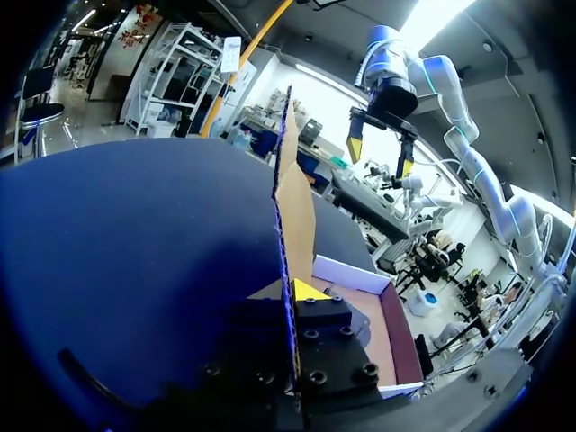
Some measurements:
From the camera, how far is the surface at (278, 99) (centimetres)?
443.2cm
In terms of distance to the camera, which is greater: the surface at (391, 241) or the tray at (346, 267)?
The surface at (391, 241)
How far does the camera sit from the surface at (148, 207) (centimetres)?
21.0cm
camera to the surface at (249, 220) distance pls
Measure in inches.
13.0in
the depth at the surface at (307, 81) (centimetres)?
415.2cm
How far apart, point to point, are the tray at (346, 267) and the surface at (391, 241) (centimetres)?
130.8cm
